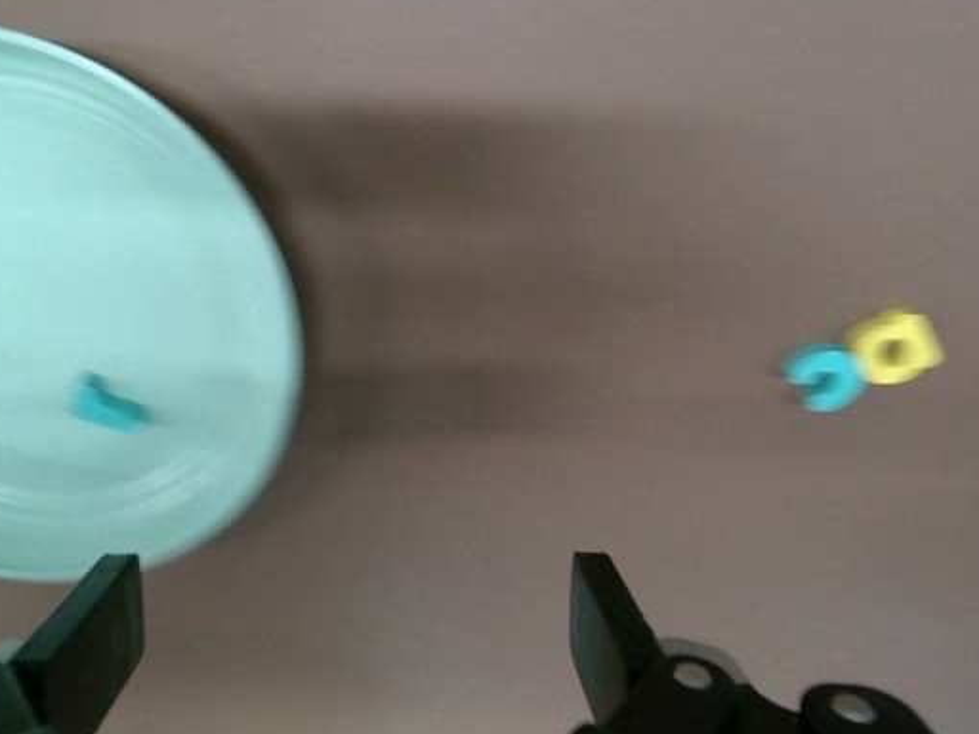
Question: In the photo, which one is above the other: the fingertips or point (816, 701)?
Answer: the fingertips

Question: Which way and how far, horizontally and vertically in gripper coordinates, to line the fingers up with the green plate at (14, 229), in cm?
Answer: left: 12.4 / up: 7.5

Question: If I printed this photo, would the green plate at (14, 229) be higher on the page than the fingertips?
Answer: yes

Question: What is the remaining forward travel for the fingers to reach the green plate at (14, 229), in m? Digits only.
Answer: 0.096

